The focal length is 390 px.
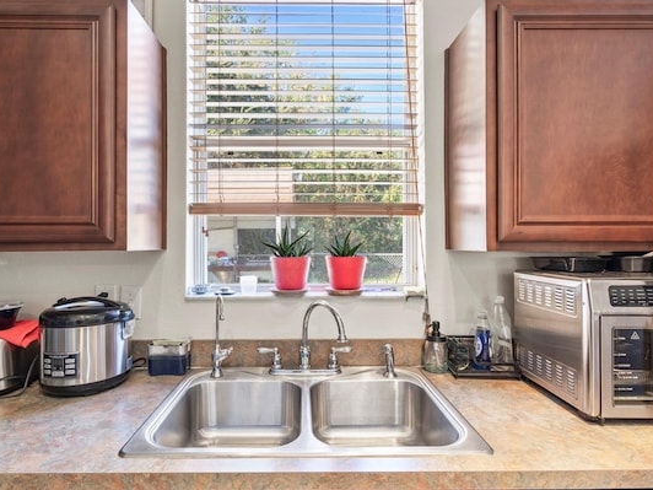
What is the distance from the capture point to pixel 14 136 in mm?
1172

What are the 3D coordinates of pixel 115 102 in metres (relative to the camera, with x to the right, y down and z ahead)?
(-0.67, -0.45, 1.20)

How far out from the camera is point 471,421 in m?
1.11

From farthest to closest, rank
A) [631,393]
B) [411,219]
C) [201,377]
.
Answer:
[411,219]
[201,377]
[631,393]

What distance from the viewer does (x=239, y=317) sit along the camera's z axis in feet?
5.15

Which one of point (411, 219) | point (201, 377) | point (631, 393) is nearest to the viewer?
point (631, 393)

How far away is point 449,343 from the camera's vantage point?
154 centimetres

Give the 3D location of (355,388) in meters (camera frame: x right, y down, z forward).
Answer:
(0.10, 0.53, 1.46)

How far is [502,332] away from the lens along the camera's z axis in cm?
154

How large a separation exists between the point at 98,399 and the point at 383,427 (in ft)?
3.19

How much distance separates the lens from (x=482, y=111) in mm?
1260

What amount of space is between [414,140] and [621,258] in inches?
33.8

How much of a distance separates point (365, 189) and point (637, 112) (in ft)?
3.06

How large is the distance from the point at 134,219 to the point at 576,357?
1.43m

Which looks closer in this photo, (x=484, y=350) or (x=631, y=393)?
(x=631, y=393)

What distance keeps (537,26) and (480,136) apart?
37 cm

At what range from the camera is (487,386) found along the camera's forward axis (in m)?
1.39

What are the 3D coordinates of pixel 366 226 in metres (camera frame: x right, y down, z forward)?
(0.17, -0.08, 1.74)

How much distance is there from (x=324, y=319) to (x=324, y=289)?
14 cm

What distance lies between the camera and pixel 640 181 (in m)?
1.26

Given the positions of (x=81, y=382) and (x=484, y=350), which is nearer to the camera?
(x=81, y=382)

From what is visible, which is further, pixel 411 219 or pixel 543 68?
pixel 411 219

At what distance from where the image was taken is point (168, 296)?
1560 mm
